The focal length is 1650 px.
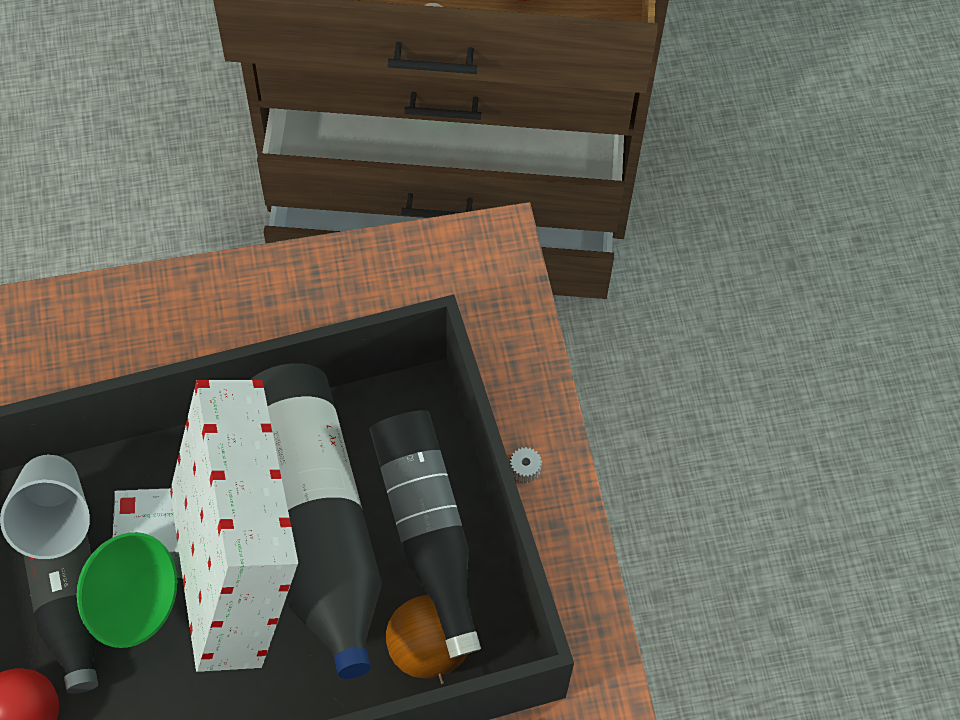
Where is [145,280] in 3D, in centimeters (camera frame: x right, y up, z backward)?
(-36.8, 8.7, -181.7)

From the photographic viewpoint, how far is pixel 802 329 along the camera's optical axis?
259.1 centimetres

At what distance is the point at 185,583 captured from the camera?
60.87 inches

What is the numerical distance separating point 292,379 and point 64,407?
0.760 feet

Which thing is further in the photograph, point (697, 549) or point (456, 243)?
point (697, 549)

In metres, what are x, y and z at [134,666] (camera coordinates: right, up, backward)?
(-0.339, -0.301, -1.619)

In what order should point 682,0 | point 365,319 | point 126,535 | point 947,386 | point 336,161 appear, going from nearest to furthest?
point 126,535 < point 365,319 < point 336,161 < point 947,386 < point 682,0

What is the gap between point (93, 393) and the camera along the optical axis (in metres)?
1.62

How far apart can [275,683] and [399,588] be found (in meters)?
0.15

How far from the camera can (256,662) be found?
1.51 meters

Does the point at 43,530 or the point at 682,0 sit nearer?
the point at 43,530

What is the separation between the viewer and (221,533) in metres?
1.40

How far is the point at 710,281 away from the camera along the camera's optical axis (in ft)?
8.62

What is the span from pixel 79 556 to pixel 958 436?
56.64 inches

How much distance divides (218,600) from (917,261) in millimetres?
1587

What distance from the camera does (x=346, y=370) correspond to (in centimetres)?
173.5

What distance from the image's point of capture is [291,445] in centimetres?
156.0
